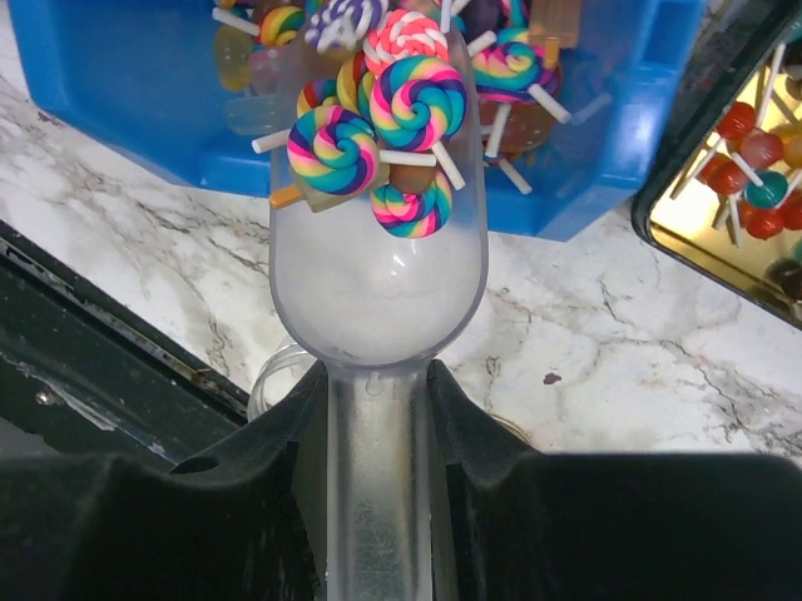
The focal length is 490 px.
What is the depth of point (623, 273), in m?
0.238
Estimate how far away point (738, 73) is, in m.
0.152
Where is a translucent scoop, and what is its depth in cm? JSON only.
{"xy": [369, 299], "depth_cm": 12.5}
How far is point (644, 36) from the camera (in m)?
0.098
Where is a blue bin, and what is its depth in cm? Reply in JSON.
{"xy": [120, 68], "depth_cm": 13.6}
